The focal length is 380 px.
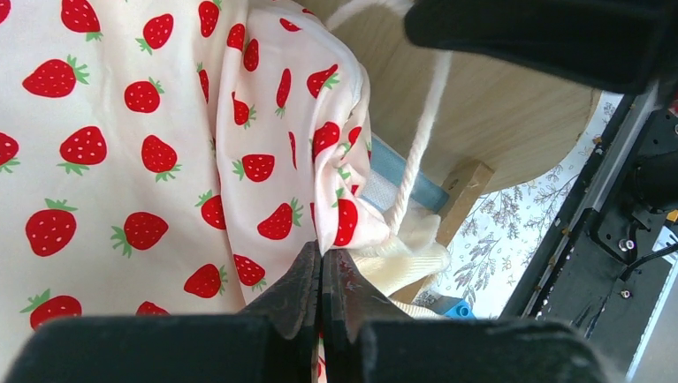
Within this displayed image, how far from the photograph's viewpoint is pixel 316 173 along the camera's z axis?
13.7cm

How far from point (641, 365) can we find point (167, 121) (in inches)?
20.28

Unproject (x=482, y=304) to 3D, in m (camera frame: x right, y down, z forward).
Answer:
(0.144, 0.114, 0.380)

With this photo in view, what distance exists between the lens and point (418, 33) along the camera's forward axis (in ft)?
0.479

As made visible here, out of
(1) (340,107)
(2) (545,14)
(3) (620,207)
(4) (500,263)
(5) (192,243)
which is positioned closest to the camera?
(2) (545,14)

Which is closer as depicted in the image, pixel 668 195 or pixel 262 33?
pixel 262 33

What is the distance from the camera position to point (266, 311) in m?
0.078

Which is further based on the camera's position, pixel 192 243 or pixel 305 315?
pixel 192 243

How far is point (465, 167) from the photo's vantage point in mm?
277

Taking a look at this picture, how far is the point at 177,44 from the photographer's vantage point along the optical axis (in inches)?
7.31

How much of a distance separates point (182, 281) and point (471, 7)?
163 mm

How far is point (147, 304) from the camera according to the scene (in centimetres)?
16.3

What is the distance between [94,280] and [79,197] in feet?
0.115

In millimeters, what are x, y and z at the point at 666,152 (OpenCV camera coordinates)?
(388, -47, 454)

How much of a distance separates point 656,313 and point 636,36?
1.489ft

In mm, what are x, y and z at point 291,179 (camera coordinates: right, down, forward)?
(-21, -5, 164)

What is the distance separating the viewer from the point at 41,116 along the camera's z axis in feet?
0.499

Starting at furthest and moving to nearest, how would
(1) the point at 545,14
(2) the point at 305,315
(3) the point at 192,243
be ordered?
(3) the point at 192,243 → (1) the point at 545,14 → (2) the point at 305,315

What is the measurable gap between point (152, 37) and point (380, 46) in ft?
0.399

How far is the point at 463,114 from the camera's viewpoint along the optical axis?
231 millimetres

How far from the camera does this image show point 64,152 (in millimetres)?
155
